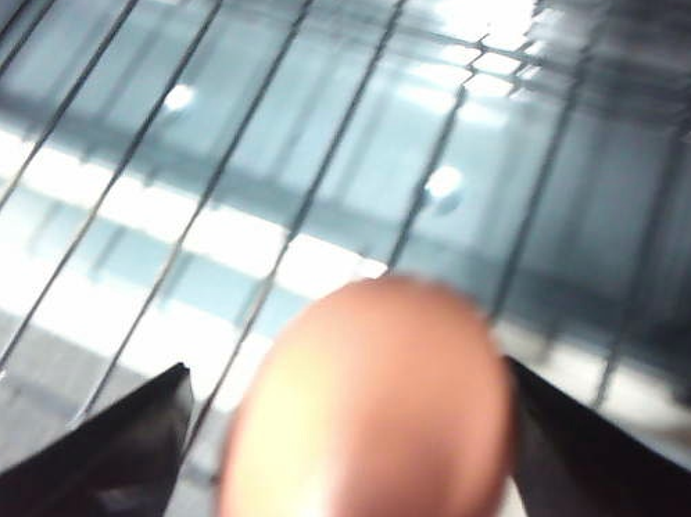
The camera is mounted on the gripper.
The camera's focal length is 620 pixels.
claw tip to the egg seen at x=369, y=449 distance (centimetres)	3.7
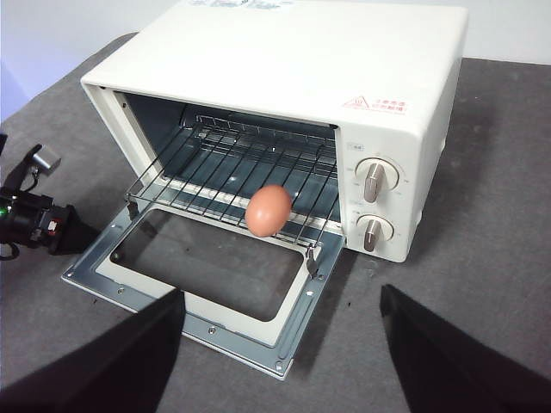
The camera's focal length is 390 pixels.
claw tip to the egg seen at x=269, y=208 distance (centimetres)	28.1
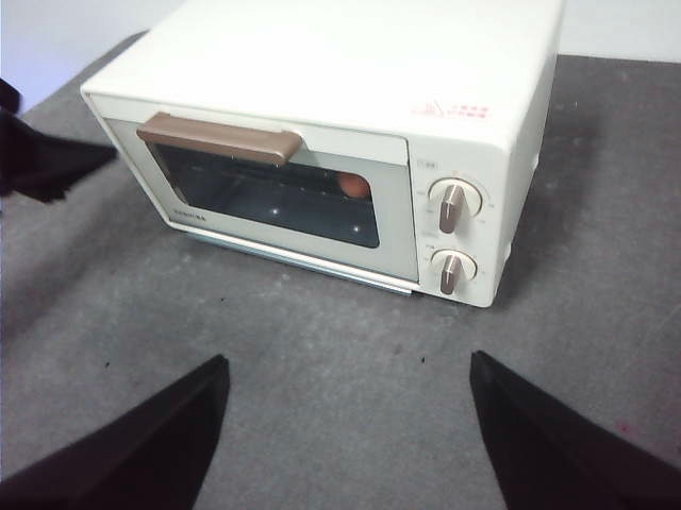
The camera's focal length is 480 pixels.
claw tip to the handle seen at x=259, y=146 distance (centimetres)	24.5
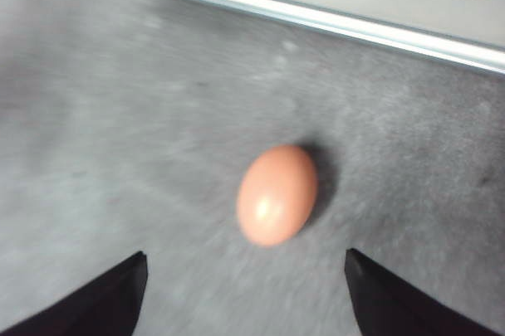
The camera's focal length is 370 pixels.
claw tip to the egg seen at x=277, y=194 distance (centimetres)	8.2
